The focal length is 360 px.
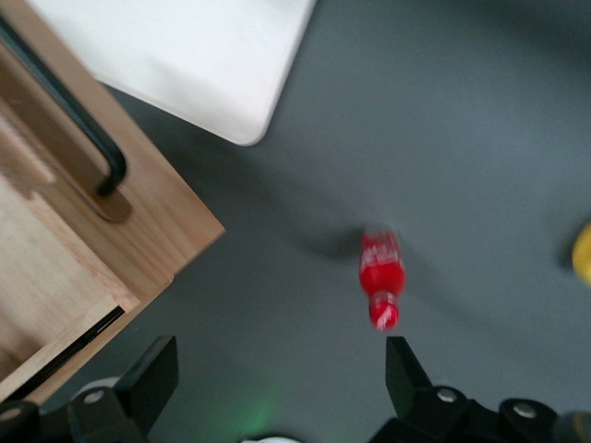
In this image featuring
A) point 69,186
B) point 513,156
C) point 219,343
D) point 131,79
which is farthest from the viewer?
point 219,343

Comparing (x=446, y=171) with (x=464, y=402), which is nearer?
(x=464, y=402)

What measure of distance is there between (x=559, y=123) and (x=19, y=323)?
652mm

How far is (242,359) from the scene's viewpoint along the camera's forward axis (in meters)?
0.640

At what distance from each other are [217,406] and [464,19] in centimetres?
74.8

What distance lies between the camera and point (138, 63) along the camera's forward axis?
484 mm

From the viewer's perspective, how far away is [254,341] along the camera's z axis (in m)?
0.620

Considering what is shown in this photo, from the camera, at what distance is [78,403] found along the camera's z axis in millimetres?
95

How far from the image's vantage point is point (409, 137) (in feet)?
1.499

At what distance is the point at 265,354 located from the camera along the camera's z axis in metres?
0.625

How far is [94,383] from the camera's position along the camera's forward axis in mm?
735

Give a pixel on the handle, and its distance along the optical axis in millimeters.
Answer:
(69, 111), 231 millimeters

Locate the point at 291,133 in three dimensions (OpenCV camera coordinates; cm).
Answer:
(-1.2, -12.0, 48.2)

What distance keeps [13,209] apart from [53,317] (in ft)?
0.402

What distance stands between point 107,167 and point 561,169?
1.641 feet

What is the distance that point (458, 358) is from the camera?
0.557 meters

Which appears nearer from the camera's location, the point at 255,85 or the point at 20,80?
the point at 20,80

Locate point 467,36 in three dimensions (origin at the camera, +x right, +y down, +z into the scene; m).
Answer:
(0.194, -0.214, 0.407)
